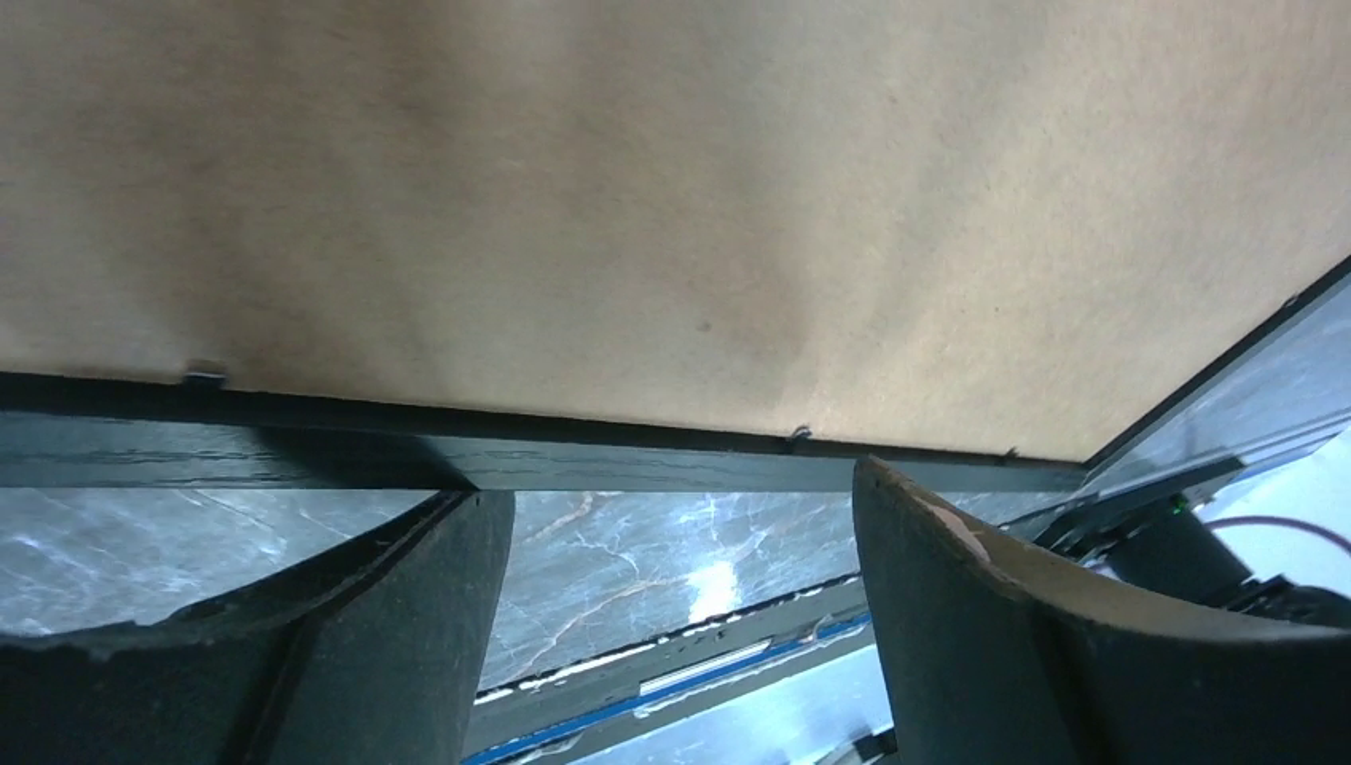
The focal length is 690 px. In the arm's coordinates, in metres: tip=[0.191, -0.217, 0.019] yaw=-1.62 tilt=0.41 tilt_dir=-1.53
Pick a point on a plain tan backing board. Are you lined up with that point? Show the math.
Plain tan backing board: pixel (912, 223)
Going straight down, the gripper lands at: (667, 451)
Error right in the picture ≈ 0.051 m
Error up in the picture ≈ 0.047 m
Picture right, in the arm's axes = (cos(yaw), sin(yaw)) = (cos(-1.62), sin(-1.62)) = (-0.049, -0.999)
Picture up, in the arm's axes = (-sin(yaw), cos(yaw)) = (0.999, -0.049)
Move = error right × picture right + error up × picture up = 0.051 × (-0.049, -0.999) + 0.047 × (0.999, -0.049) = (0.044, -0.053) m
New position = tip + move = (0.191, -0.217) + (0.044, -0.053) = (0.235, -0.270) m
Distance to move = √(0.044² + (-0.053)²) = 0.069 m
Lined up (within 0.02 m)? 0.069 ≥ 0.02, so no
